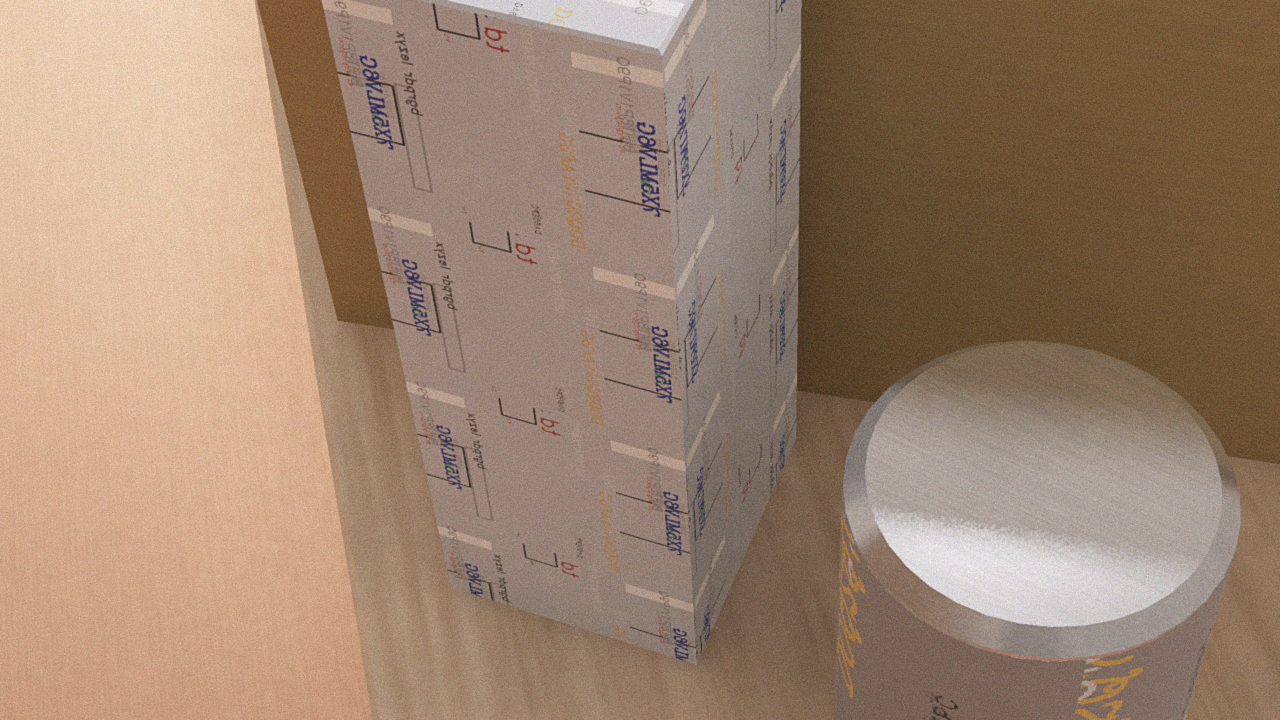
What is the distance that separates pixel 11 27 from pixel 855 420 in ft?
3.990

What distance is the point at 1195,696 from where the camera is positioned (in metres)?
0.474

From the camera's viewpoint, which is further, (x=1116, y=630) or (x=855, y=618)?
(x=855, y=618)

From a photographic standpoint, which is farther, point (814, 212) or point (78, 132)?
point (78, 132)

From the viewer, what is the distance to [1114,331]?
0.492 m

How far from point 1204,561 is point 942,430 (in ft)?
0.178

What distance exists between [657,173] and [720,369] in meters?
0.081

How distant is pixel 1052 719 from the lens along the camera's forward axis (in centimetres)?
37.7

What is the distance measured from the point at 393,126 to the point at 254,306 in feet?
3.365

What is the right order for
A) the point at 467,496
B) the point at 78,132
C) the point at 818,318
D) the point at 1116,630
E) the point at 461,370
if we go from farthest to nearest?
1. the point at 78,132
2. the point at 818,318
3. the point at 467,496
4. the point at 461,370
5. the point at 1116,630

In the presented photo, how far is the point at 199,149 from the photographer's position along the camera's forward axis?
1483 mm

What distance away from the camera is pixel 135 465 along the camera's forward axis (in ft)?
4.259

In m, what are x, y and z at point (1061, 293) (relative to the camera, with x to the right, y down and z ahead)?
(0.101, -0.016, 0.487)

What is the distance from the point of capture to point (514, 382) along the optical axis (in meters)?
0.426

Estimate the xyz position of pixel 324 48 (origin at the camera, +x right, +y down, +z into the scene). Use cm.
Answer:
(-7.5, -7.4, 48.2)

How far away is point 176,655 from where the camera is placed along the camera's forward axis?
3.953 feet

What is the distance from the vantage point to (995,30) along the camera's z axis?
0.430 m
